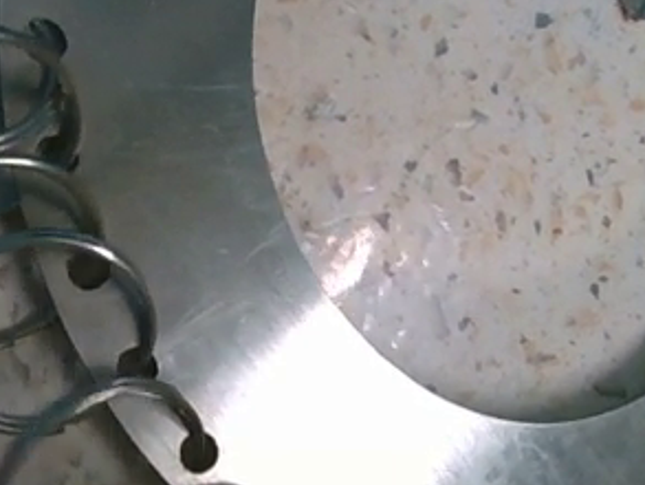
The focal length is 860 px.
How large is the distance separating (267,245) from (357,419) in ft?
0.075

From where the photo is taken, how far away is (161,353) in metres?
0.090

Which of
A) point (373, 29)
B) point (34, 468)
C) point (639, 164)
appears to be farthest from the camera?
point (639, 164)

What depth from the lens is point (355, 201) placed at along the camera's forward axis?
10.5 centimetres

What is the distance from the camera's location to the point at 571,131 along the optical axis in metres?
0.121

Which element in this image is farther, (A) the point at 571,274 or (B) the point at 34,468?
(A) the point at 571,274

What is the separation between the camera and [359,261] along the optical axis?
0.105 metres

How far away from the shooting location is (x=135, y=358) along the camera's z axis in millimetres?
89

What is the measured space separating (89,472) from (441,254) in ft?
0.166

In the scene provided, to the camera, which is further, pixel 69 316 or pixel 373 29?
pixel 373 29

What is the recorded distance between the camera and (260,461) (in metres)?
0.093

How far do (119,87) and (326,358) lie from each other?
0.038 m

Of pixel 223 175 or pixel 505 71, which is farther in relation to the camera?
pixel 505 71

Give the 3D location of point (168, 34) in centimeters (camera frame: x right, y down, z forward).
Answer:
(-1.7, -2.2, 9.3)

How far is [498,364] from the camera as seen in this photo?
11.4 centimetres

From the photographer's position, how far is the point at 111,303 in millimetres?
88

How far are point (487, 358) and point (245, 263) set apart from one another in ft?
0.123

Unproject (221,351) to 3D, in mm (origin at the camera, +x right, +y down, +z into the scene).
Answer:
(-11, 12, 92)

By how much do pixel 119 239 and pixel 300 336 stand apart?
2.3cm

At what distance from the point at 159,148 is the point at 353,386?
3.5 cm

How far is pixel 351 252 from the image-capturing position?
0.104m

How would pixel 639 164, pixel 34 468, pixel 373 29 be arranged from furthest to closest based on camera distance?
pixel 639 164 > pixel 373 29 > pixel 34 468

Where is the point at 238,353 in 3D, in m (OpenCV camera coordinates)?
(-0.009, 0.012, 0.093)
